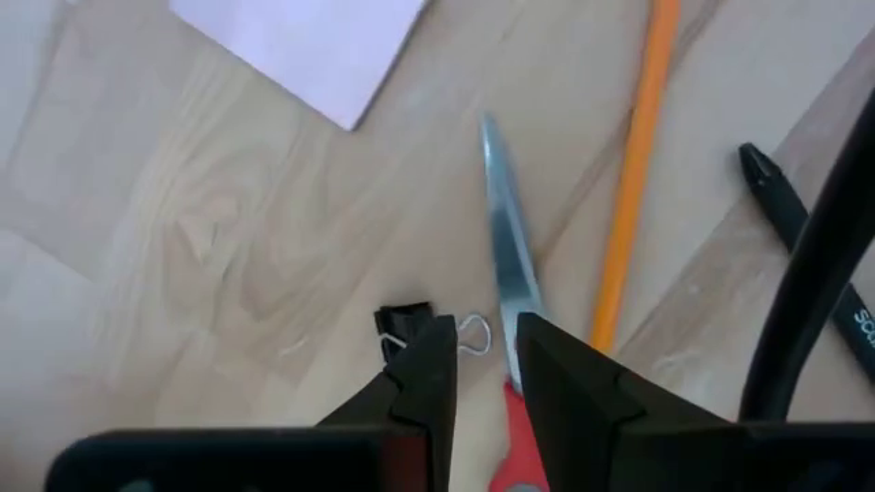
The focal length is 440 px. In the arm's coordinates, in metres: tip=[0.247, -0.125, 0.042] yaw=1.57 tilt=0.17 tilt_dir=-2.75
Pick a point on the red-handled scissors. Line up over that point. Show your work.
Red-handled scissors: pixel (505, 234)
Spot straight below the gripper: (478, 273)
Error right in the picture ≈ 0.010 m
Error up in the picture ≈ 0.015 m
Picture right, in the arm's axes = (cos(yaw), sin(yaw)) = (cos(1.57), sin(1.57)) = (0.001, 1.000)
Picture up, in the arm's axes = (-sin(yaw), cos(yaw)) = (-1.000, 0.001)
Move = error right × picture right + error up × picture up = 0.010 × (0.001, 1.000) + 0.015 × (-1.000, 0.001) = (-0.015, 0.010) m
Goal = tip + move = (0.247, -0.125) + (-0.015, 0.010) = (0.232, -0.115) m
Length of the move = √((-0.015)² + 0.010²) = 0.018 m
Lined up before the move (within 0.02 m)? 0.018 < 0.02, so yes
